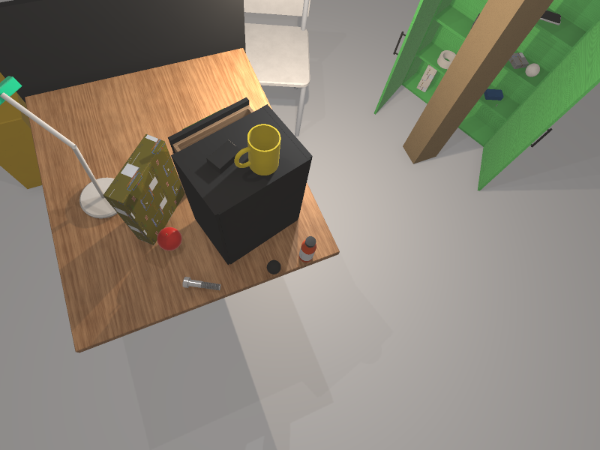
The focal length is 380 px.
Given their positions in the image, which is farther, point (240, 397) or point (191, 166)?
point (240, 397)

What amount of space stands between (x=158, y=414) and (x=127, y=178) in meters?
1.29

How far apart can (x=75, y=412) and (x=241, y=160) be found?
155.6 centimetres

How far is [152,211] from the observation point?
3.501 ft

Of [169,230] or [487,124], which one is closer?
[169,230]

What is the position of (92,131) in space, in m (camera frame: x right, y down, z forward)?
(-0.701, -0.316, 1.300)

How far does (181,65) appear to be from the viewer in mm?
1448

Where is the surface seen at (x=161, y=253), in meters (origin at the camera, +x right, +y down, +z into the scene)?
(-0.417, 0.085, 1.157)

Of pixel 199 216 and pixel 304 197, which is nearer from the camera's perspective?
pixel 199 216

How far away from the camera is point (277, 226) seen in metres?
1.16

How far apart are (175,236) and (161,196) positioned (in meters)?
0.12

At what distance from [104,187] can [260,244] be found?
0.52 metres

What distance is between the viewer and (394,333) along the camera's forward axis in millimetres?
1995

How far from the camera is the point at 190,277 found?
44.02 inches

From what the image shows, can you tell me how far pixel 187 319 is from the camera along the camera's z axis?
75.79 inches

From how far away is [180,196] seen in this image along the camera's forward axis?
3.979 ft

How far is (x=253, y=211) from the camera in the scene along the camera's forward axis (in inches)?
37.16
